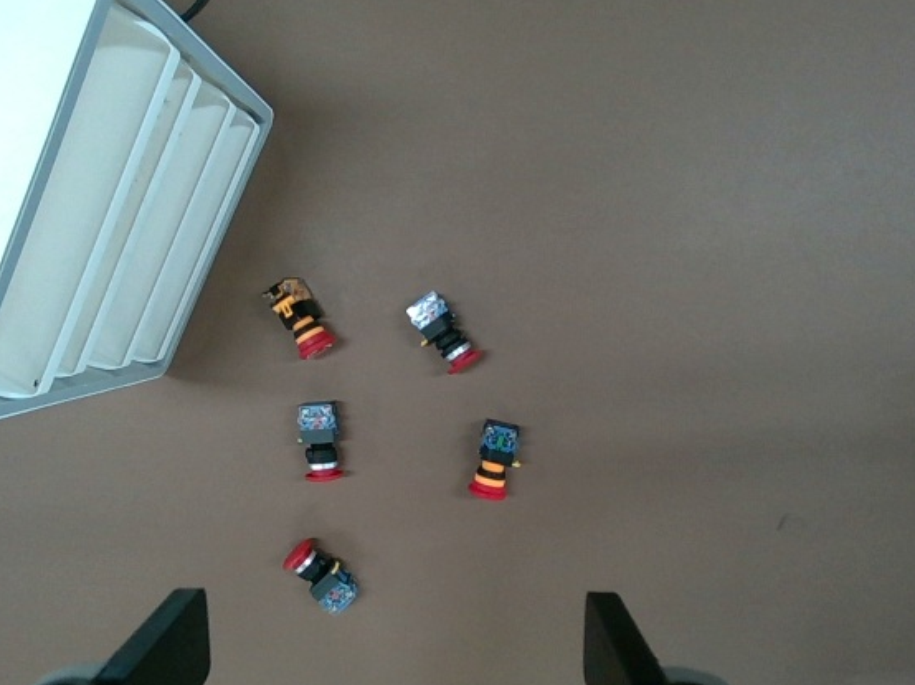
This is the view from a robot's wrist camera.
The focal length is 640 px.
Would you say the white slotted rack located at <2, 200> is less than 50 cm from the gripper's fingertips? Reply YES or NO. YES
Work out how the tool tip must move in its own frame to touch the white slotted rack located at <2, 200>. 23.3 cm to the left, then 14.9 cm up, then 20.4 cm forward
